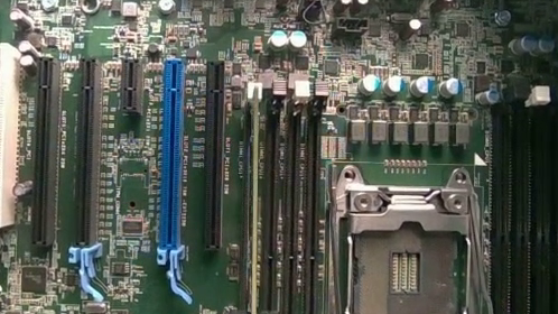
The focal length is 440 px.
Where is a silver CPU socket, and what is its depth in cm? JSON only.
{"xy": [407, 262], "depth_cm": 21.8}
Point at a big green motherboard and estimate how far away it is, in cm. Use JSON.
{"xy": [132, 251], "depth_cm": 21.7}
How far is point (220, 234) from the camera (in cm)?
21.2
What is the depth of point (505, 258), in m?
0.218
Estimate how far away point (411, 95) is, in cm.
22.2
